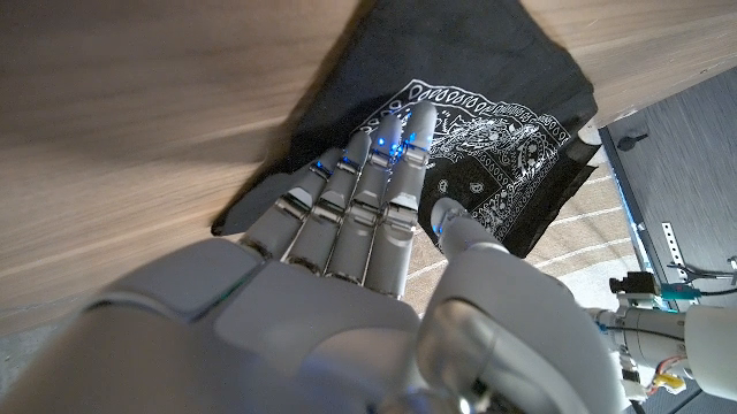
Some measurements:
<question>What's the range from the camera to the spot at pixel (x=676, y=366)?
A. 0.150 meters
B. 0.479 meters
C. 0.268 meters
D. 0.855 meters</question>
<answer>C</answer>
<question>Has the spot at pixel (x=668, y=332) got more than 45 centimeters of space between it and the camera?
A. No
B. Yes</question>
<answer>A</answer>
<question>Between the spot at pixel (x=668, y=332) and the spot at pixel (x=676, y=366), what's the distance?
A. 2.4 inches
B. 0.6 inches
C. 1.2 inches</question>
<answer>C</answer>
